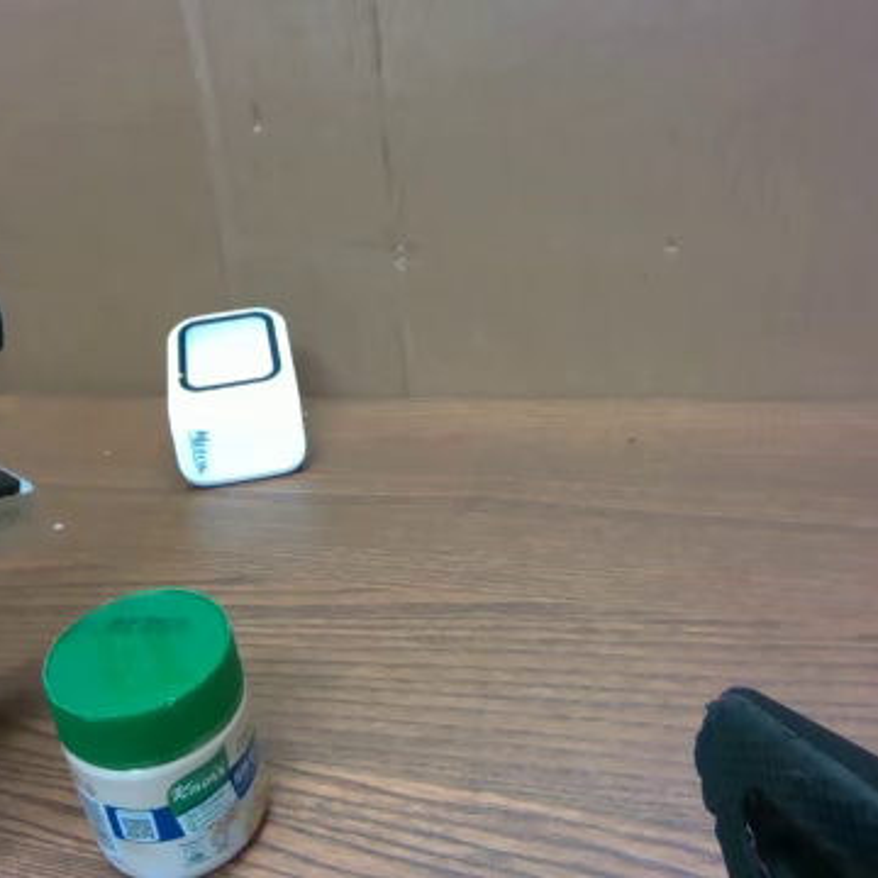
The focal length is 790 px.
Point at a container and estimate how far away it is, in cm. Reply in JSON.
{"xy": [145, 674], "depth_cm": 26.1}
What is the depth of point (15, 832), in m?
0.311
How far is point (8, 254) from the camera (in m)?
0.728
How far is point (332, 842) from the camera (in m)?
0.290
